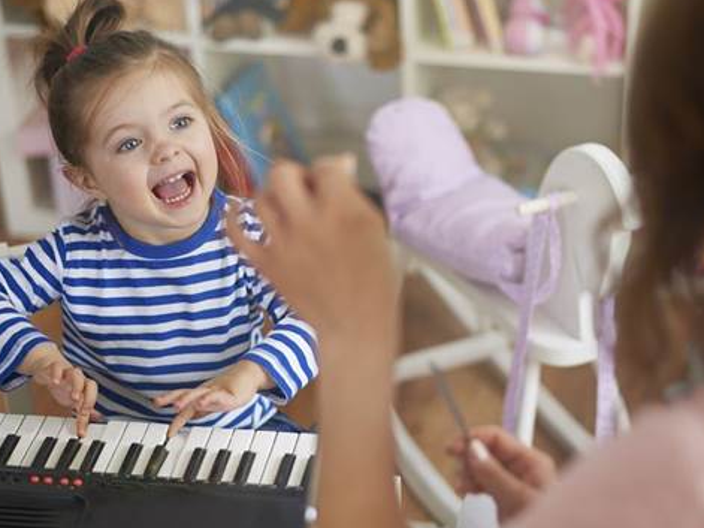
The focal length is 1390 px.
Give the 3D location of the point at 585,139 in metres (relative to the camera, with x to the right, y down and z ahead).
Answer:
(0.50, -0.27, 3.02)

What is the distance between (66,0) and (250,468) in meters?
1.72

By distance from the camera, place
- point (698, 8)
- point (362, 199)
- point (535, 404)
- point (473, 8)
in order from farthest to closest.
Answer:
1. point (473, 8)
2. point (535, 404)
3. point (362, 199)
4. point (698, 8)

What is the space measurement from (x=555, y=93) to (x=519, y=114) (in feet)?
0.30

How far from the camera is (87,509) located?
1189 mm

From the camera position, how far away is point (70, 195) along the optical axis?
267 cm

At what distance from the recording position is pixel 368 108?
3129 mm

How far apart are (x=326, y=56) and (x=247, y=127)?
26 centimetres

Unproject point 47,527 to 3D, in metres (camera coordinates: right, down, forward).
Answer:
(-0.26, 0.22, 1.18)

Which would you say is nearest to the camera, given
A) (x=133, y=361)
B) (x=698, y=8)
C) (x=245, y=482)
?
(x=698, y=8)

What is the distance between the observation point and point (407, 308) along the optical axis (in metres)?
2.76

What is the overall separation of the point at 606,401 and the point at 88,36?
783mm

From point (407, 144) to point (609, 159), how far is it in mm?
554

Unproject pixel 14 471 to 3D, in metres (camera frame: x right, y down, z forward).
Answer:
(-0.30, 0.19, 1.24)

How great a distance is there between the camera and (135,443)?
128 cm

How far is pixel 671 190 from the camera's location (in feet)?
2.28

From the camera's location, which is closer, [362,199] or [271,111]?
[362,199]

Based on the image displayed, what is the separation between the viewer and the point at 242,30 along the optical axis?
2745 mm

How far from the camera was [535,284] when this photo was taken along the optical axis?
1.86m

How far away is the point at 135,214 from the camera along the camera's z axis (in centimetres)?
149

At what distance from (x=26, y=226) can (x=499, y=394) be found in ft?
3.88

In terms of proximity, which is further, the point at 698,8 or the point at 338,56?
the point at 338,56

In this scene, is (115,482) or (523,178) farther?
(523,178)
